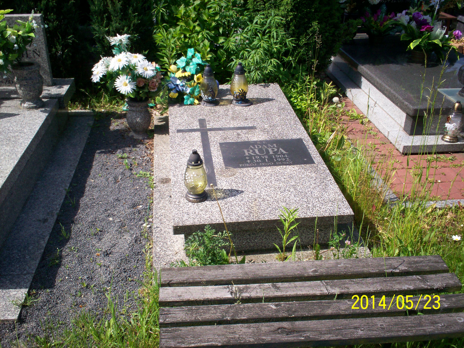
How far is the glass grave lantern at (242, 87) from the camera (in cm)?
316.8
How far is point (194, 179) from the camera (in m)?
2.16
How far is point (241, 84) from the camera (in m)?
3.10
